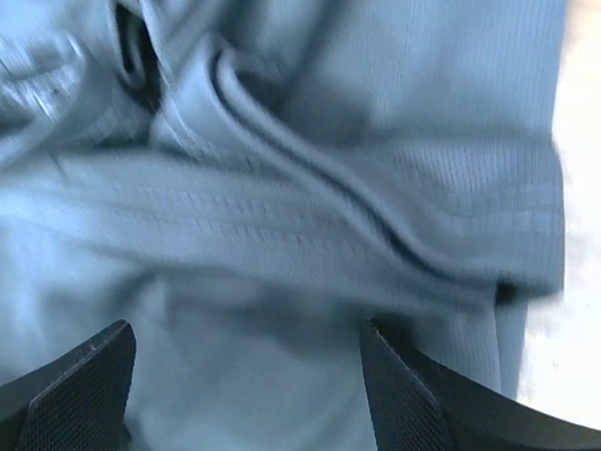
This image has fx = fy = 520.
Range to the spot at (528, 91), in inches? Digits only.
5.2
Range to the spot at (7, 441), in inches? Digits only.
2.8
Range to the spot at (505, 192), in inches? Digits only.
5.2
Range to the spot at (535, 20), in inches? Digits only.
5.0
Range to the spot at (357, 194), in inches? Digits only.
5.4
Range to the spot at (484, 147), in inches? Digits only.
5.2
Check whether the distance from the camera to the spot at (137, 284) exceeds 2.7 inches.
Yep.
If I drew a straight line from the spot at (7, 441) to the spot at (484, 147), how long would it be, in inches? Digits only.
4.7
